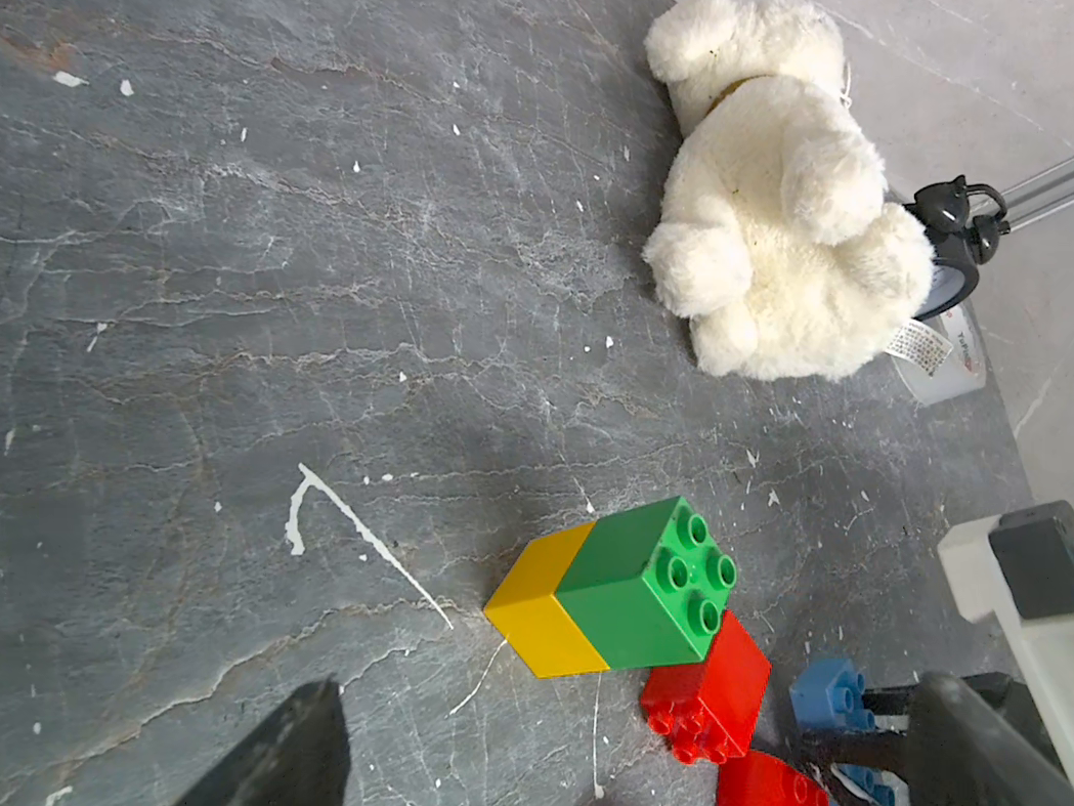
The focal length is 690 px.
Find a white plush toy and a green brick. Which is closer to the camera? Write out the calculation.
White plush toy: pixel (788, 258), depth ≈ 36.0 cm
Green brick: pixel (645, 587), depth ≈ 19.3 cm
Depths: 19.3 < 36.0
Closer to the camera: green brick
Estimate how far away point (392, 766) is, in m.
0.20
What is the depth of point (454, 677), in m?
0.22
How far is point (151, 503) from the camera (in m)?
0.18
